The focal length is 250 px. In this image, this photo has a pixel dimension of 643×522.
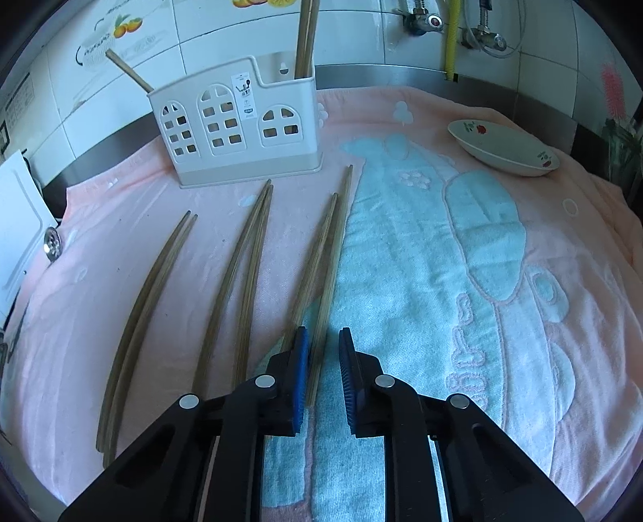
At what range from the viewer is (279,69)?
206mm

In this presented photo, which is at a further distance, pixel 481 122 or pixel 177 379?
pixel 481 122

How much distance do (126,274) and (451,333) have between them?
269 mm

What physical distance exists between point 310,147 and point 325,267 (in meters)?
0.152

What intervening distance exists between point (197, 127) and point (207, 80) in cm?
5.7

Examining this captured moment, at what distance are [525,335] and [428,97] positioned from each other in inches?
15.36

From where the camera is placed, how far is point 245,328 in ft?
0.453

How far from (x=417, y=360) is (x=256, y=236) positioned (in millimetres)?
144

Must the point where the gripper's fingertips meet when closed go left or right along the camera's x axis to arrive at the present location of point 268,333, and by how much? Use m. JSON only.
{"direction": "left", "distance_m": 0.031}

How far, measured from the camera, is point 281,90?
0.187m

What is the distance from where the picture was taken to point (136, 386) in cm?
11.5

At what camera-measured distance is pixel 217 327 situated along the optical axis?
141 mm

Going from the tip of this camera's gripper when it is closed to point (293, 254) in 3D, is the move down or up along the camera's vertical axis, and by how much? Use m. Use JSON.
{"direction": "up", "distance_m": 0.050}

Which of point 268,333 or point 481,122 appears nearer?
point 268,333

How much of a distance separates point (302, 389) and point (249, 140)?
242 mm

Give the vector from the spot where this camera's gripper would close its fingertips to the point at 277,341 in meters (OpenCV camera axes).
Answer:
(-0.025, 0.001, 0.004)

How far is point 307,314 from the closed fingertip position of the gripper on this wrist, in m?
0.020

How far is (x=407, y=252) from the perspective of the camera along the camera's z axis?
16.6cm

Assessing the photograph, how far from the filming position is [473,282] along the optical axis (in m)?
0.144

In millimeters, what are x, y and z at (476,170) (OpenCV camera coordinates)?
(195, -129, 245)

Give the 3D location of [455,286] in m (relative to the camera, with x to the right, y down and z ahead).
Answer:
(0.088, 0.008, 0.143)

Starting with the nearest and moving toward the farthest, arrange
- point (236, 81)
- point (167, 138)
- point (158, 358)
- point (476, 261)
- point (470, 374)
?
point (470, 374) < point (158, 358) < point (476, 261) < point (236, 81) < point (167, 138)

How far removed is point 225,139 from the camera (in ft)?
0.742

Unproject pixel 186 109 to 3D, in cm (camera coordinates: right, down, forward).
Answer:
(-14.5, -17.7, 19.6)

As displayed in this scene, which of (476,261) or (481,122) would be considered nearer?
(476,261)

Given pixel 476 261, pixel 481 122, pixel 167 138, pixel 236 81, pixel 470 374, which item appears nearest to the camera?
pixel 470 374

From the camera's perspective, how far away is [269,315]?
144mm
